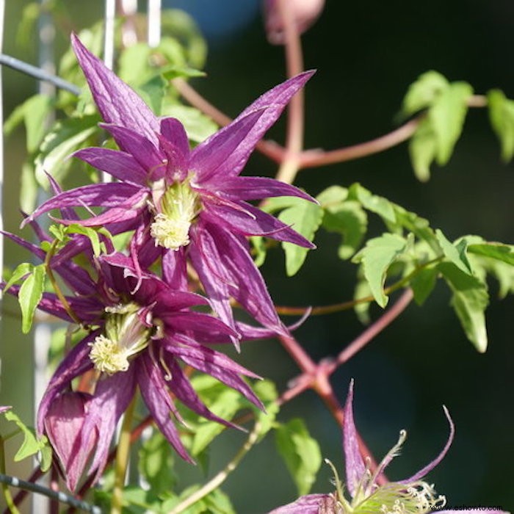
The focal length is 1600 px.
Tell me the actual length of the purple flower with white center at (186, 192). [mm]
Around 88 mm.
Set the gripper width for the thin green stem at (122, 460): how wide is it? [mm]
Around 3 mm.
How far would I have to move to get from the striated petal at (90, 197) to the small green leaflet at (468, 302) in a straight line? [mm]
Around 113 mm.
